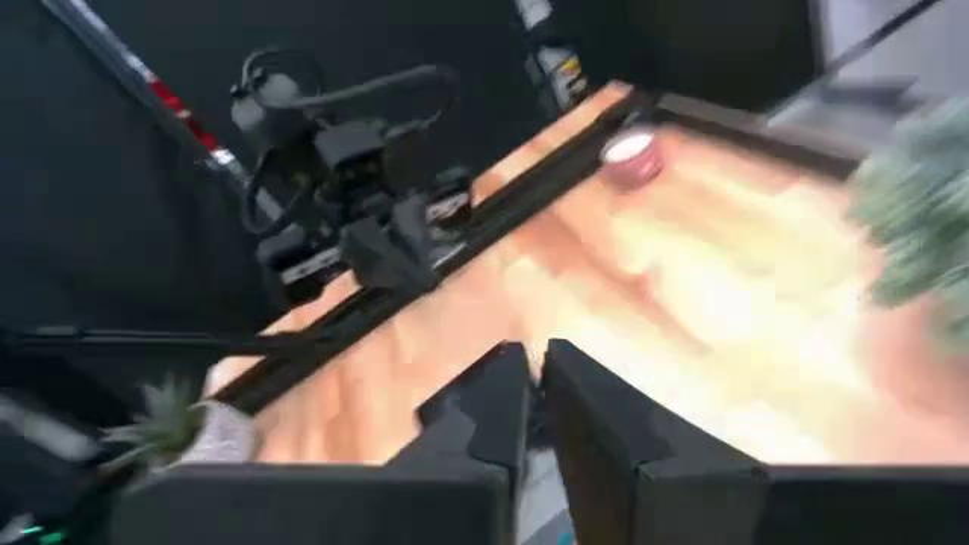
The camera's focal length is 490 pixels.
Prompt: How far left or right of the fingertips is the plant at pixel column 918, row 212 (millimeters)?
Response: Around 195 millimeters to the right.

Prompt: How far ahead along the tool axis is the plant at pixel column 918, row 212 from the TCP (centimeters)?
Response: Close to 13.2 centimeters.

